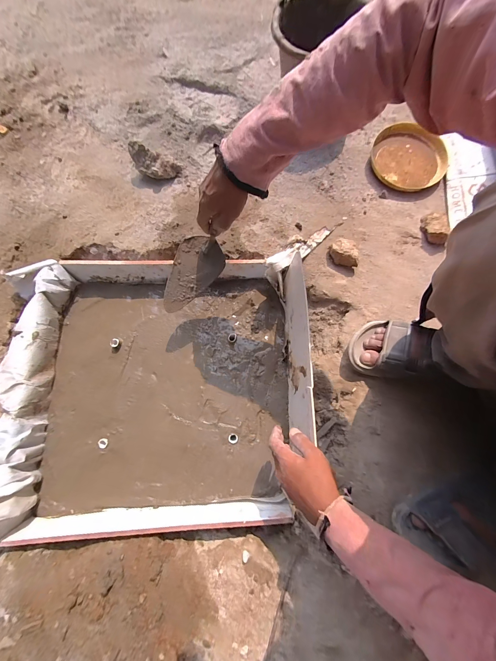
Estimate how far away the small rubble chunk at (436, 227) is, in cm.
57.6
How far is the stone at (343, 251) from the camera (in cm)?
56.0
